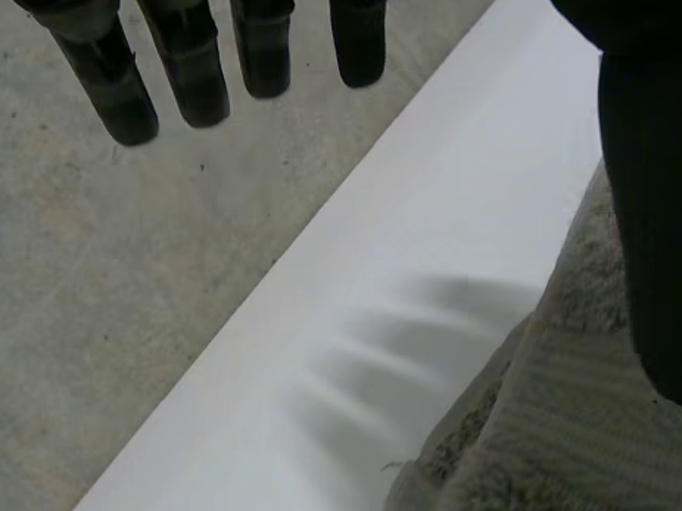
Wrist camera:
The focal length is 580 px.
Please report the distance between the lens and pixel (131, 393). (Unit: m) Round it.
0.48 m

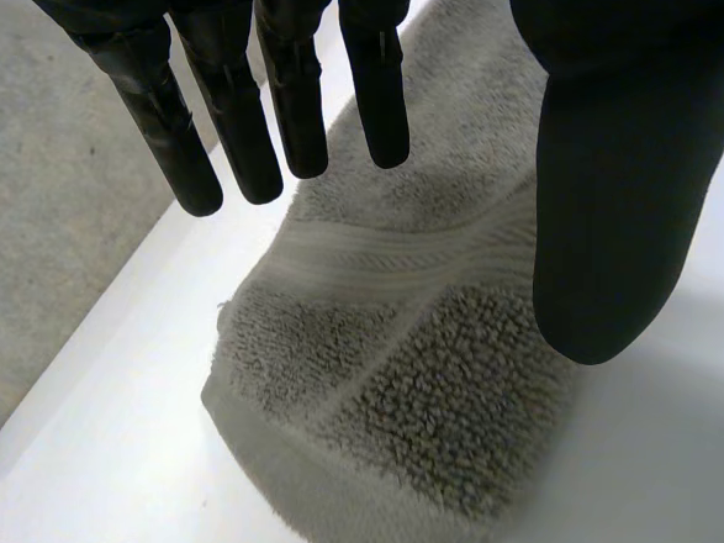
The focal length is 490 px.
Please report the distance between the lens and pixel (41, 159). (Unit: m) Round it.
0.52 m

